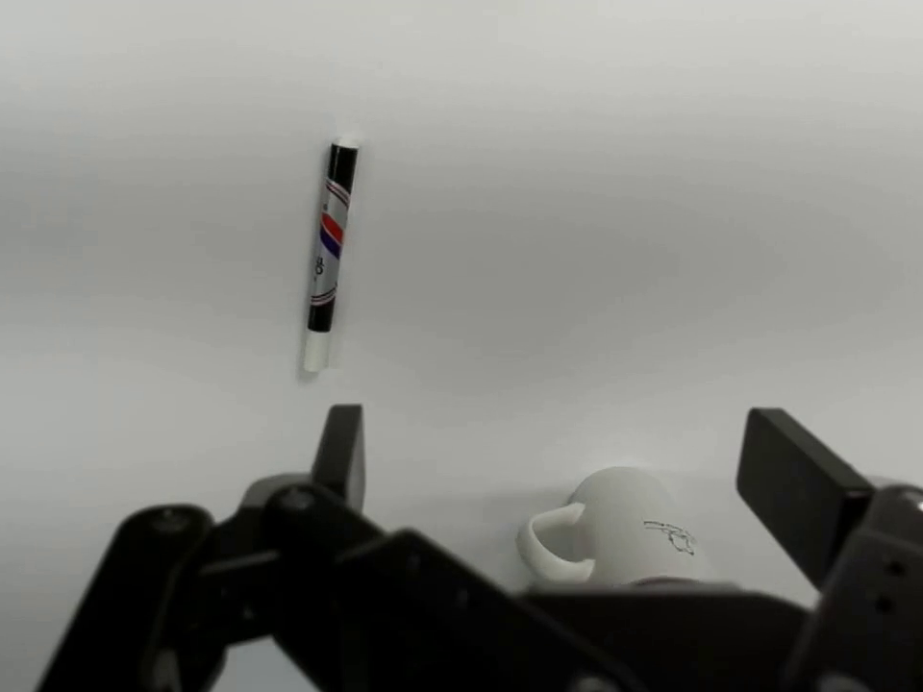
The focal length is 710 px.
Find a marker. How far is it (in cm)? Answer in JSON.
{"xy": [341, 160], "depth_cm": 41.0}
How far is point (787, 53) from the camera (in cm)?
38.2
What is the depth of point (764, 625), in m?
0.090
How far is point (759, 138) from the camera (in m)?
0.397
